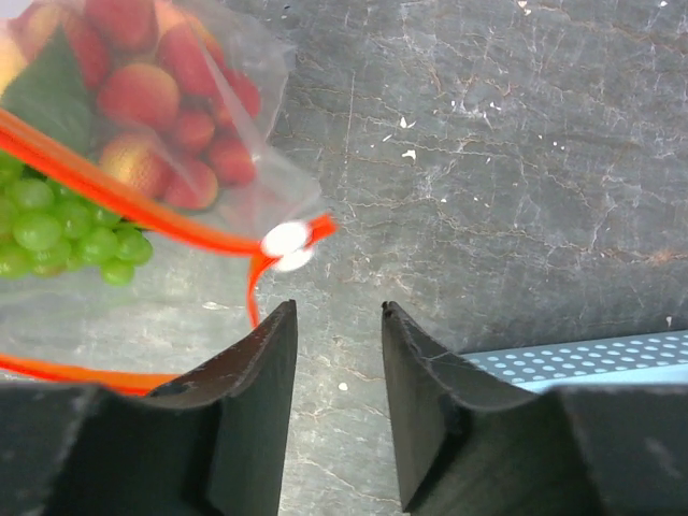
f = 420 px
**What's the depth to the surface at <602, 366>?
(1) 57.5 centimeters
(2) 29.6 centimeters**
2

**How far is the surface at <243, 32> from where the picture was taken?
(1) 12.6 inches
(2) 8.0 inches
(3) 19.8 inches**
1

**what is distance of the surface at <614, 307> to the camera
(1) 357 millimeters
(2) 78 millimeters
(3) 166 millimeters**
1

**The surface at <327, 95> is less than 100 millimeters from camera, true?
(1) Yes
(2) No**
2

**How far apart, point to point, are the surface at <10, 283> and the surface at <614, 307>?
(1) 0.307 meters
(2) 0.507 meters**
2

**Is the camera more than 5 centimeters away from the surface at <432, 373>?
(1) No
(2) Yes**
2

